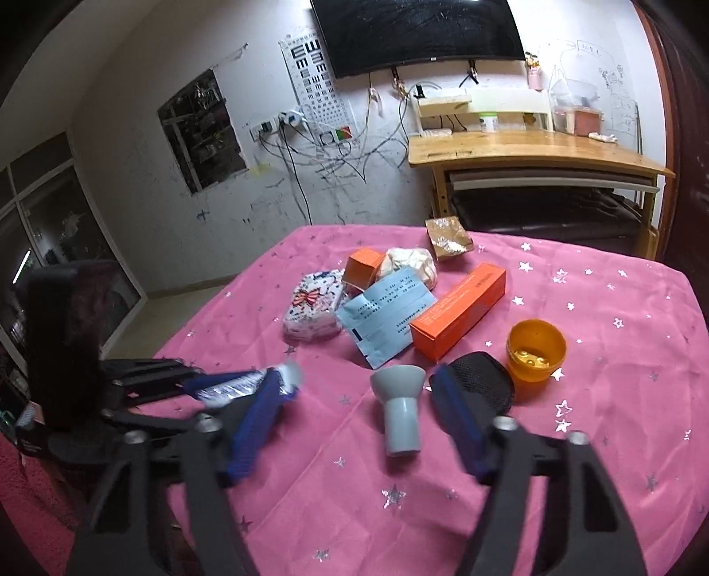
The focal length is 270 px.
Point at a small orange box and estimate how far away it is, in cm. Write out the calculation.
Position in the image: (364, 268)
Endpoints: (347, 261), (376, 273)
Apparent size = √((376 - 347)² + (273 - 261)²) = 31 px
Real size ≈ 2.7 cm
Depth = focal length × real size / apparent size = 270 × 2.7 / 31 = 23.5 cm
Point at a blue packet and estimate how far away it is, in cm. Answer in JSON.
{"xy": [383, 321], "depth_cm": 19.0}
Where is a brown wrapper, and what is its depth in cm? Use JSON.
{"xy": [448, 239], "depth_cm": 25.4}
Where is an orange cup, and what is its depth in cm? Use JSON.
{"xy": [536, 349], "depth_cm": 15.2}
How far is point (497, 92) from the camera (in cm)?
89.6
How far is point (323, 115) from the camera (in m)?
1.18
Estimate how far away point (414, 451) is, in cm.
12.2
